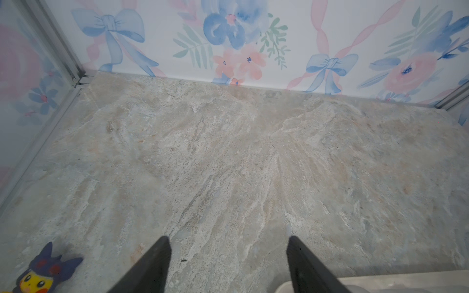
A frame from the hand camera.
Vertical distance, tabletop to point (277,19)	151 millimeters.
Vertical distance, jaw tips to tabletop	183 millimeters.
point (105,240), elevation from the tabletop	0 millimeters.
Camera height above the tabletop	289 millimeters.
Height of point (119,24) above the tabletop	97 millimeters.
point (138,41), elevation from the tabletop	68 millimeters.
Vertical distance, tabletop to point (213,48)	73 millimeters.
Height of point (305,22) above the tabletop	153 millimeters.
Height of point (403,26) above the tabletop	177 millimeters.
